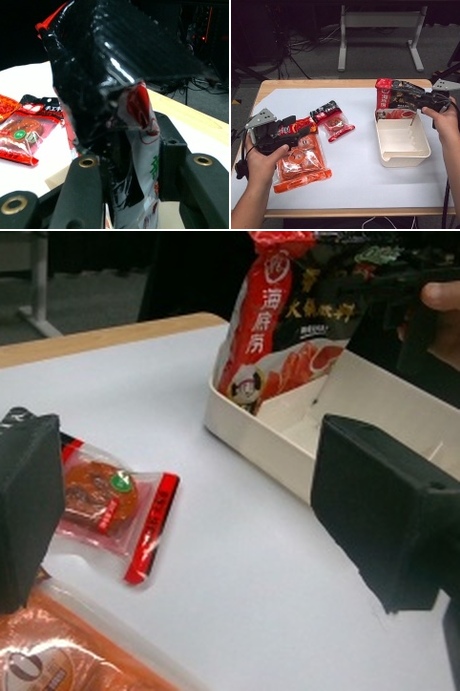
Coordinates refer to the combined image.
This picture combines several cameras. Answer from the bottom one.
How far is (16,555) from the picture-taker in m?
0.07

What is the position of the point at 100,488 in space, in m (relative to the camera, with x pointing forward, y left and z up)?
(0.298, 0.096, -0.021)

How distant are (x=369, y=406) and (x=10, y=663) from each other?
393 mm

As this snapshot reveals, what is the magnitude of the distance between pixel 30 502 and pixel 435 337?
0.46 metres

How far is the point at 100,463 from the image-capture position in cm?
32.1

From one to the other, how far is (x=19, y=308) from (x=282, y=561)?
1965 mm

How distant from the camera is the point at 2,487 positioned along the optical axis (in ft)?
0.21

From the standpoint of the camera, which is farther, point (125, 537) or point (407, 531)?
point (125, 537)

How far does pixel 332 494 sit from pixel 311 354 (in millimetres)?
340

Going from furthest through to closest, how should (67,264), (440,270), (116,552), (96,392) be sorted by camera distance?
(67,264) > (96,392) > (440,270) > (116,552)

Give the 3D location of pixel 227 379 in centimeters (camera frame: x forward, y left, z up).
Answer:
(38.4, 0.4, 7.4)

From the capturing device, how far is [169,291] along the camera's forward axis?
4.899 feet

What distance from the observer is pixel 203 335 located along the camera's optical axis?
2.011ft

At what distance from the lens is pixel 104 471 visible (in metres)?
0.31

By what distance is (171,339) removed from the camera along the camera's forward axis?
22.49 inches

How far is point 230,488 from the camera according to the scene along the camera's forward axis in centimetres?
37.6

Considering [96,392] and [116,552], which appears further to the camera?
[96,392]

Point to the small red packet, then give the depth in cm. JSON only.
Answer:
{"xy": [111, 502], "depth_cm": 29.2}
